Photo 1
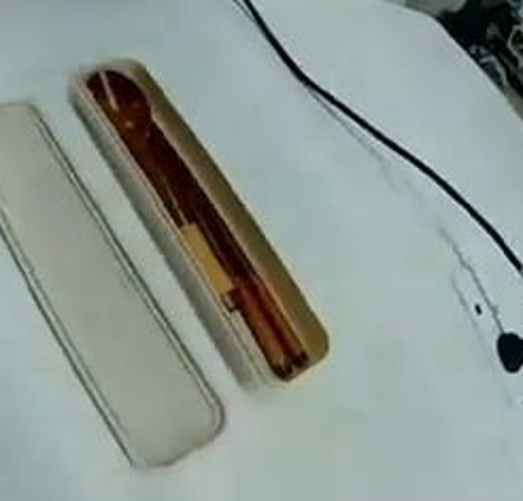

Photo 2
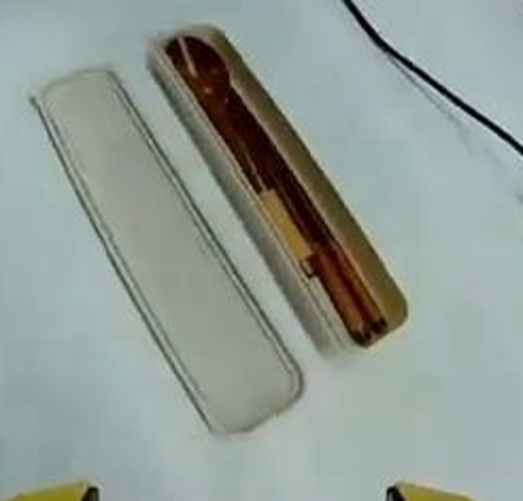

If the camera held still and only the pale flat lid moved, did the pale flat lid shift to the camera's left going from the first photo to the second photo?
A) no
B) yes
A) no
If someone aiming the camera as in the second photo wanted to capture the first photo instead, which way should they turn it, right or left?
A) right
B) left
A) right
